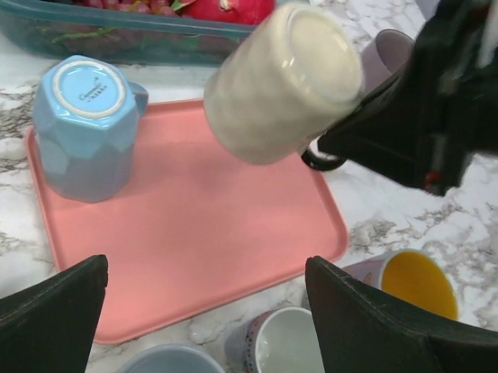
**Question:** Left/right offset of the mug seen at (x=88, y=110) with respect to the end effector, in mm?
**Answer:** 83 to the left

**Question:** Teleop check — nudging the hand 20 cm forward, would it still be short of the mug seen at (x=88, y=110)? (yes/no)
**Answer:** no

